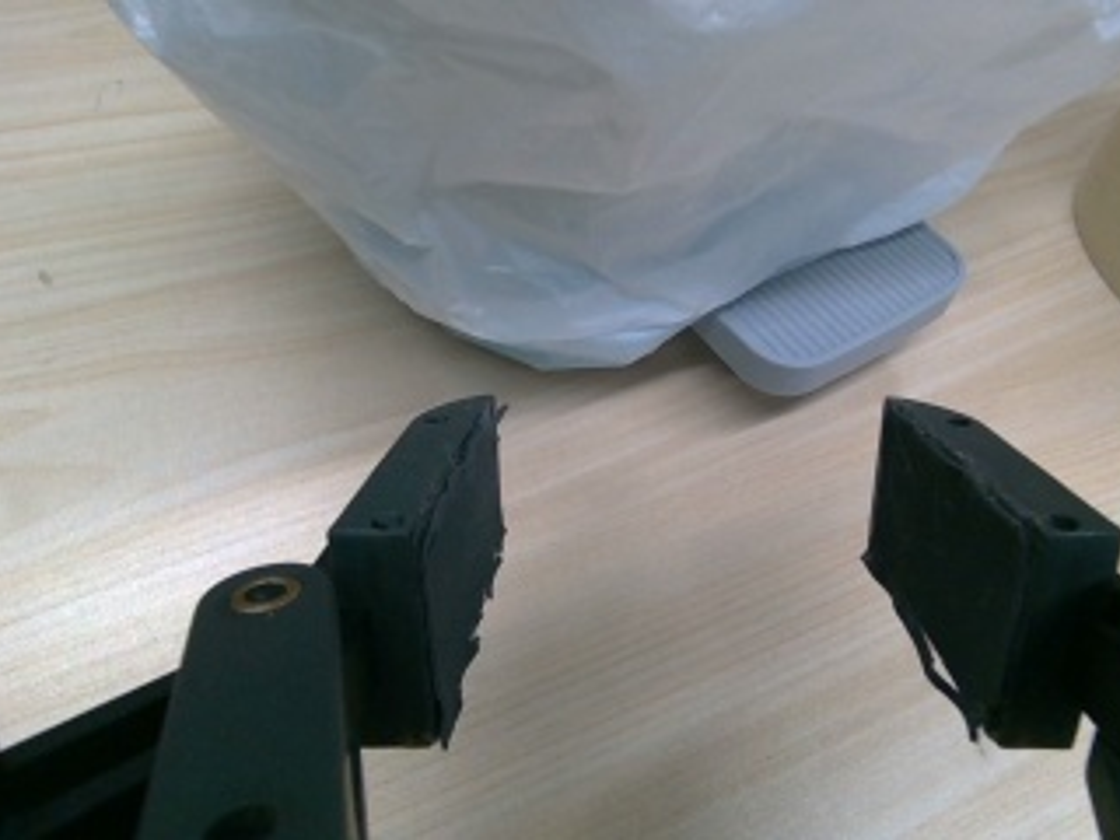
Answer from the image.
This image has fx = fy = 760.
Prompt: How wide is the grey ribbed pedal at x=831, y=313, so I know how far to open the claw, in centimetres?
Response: 2.7 centimetres

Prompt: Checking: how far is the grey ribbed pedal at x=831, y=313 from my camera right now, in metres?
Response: 0.173 metres

